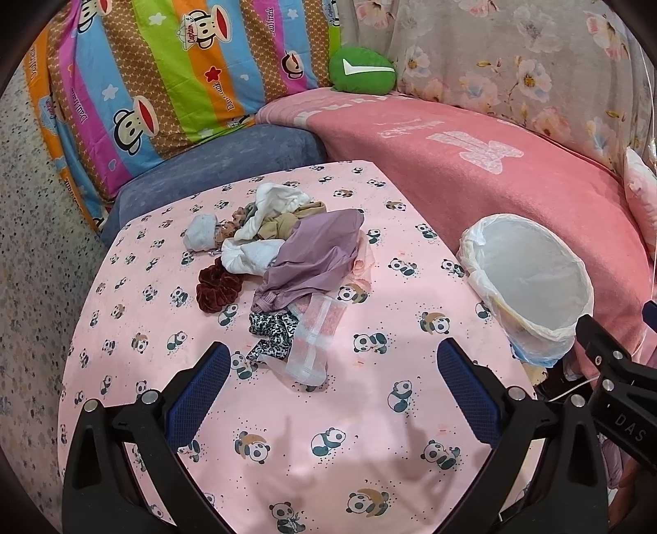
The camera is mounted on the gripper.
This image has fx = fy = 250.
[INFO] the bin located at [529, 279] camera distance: 394 millimetres
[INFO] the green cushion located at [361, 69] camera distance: 967 millimetres
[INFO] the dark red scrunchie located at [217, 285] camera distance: 301 millimetres
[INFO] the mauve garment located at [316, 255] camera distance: 256 millimetres
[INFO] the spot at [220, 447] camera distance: 179 millimetres
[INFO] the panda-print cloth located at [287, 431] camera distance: 194 millimetres
